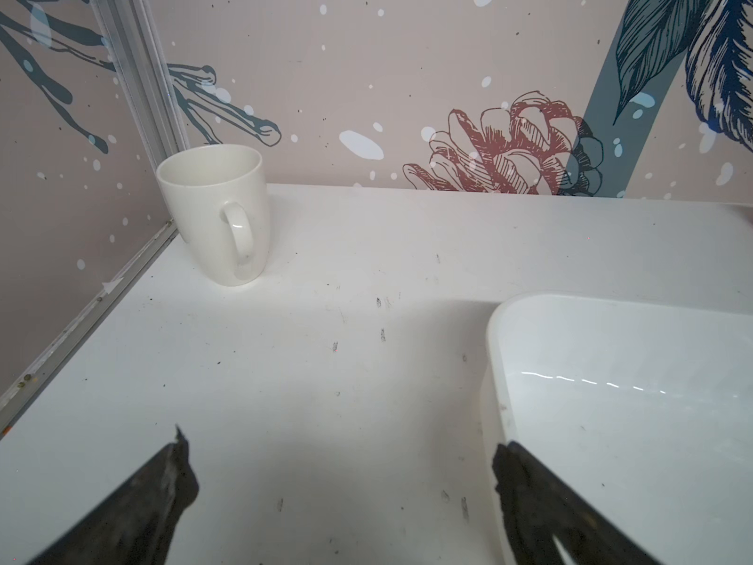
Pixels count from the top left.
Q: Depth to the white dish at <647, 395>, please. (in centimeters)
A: 21.0 cm
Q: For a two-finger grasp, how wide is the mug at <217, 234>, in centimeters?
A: 7.4 cm
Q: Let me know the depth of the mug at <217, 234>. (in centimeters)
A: 24.9 cm
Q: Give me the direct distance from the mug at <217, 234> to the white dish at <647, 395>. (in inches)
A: 12.6 in
